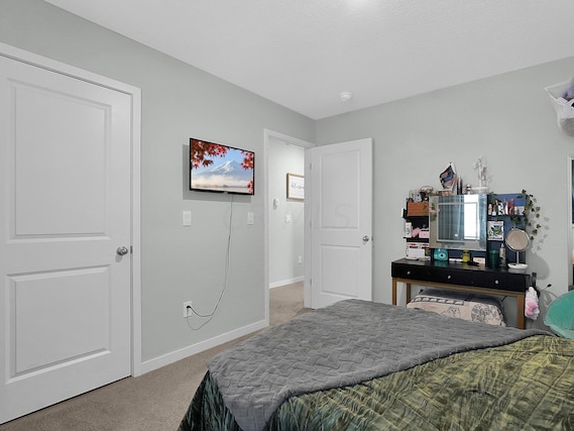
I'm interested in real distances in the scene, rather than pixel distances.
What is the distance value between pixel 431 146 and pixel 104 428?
357 centimetres

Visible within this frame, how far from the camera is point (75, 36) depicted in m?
2.17

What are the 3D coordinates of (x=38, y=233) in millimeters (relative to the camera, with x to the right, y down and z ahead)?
(-1528, 112, 2038)

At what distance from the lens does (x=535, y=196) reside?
290 centimetres

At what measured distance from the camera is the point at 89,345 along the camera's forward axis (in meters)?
2.25

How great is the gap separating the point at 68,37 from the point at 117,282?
1.66m

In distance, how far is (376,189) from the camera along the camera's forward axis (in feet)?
12.6

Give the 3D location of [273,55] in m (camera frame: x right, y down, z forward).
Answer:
(-0.11, -1.30, 2.70)

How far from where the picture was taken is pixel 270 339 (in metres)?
1.49

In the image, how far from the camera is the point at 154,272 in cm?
263

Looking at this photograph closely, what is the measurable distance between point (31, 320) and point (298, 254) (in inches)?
177

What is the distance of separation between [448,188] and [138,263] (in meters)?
2.94

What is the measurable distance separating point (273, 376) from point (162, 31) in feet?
7.85

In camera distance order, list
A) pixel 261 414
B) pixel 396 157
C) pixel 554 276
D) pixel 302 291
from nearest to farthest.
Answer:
pixel 261 414, pixel 554 276, pixel 396 157, pixel 302 291

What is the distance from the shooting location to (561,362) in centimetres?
127

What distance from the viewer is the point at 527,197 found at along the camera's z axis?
2.92 meters

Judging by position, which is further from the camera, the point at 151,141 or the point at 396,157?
the point at 396,157

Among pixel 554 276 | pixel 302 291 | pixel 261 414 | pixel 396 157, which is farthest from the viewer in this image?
pixel 302 291

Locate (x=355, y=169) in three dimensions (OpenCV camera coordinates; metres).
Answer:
(0.81, -0.55, 3.90)

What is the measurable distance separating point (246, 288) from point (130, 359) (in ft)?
4.08

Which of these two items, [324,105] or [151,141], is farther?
[324,105]

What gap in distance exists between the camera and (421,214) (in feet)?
11.4
